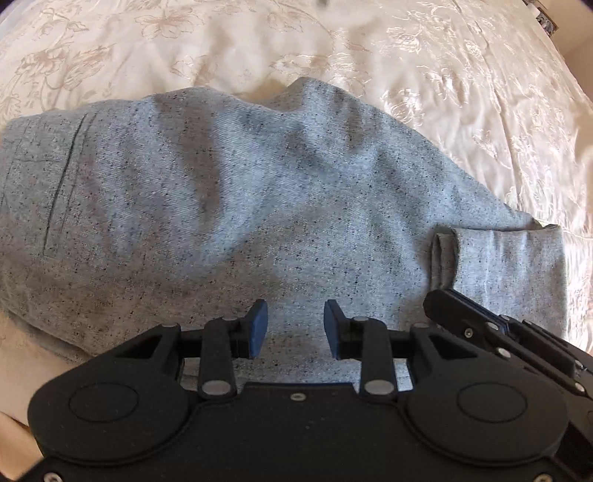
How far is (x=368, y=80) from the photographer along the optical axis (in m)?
0.243

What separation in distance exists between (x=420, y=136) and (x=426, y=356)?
199mm

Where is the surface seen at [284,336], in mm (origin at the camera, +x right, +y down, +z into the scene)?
(-11, 63, 181)

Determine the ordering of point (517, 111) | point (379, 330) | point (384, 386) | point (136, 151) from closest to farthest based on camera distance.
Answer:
1. point (384, 386)
2. point (379, 330)
3. point (136, 151)
4. point (517, 111)

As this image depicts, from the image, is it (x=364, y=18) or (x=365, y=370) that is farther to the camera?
(x=364, y=18)

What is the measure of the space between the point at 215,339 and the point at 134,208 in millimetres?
124

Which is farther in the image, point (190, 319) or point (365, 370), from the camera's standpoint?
point (190, 319)

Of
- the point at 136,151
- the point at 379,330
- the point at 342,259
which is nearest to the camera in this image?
the point at 379,330

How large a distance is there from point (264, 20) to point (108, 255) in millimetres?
279

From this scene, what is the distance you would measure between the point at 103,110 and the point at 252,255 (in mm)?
154

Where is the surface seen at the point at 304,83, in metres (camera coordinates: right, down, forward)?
(0.003, -0.129, 0.198)

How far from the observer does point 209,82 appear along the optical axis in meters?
0.203

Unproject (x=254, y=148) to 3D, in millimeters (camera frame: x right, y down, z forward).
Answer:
(-31, -65, 181)

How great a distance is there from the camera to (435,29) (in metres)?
0.303

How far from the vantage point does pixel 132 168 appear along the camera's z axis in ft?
0.514

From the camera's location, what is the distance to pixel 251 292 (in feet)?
0.587

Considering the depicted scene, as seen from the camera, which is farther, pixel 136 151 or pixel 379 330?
pixel 136 151

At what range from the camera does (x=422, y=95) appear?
0.852 feet

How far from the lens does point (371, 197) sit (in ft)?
0.688

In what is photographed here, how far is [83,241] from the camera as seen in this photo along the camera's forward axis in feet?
0.476

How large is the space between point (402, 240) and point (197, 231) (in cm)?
15.4

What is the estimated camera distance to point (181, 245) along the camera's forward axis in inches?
6.67

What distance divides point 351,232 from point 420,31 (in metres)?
0.342
